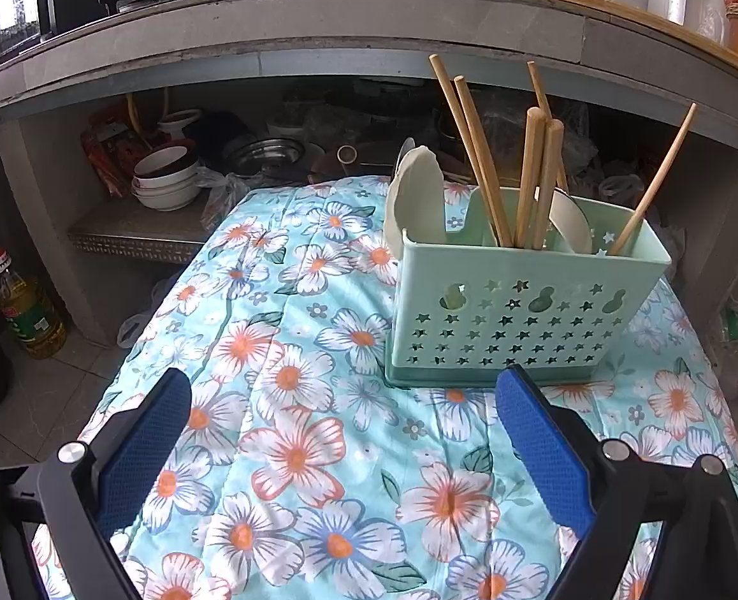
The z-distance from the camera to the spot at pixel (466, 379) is 30 centimetres.
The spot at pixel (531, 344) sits 27 centimetres from the camera.
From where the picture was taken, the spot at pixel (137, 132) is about 82 centimetres away.
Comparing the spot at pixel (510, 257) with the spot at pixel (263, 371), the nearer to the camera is the spot at pixel (510, 257).
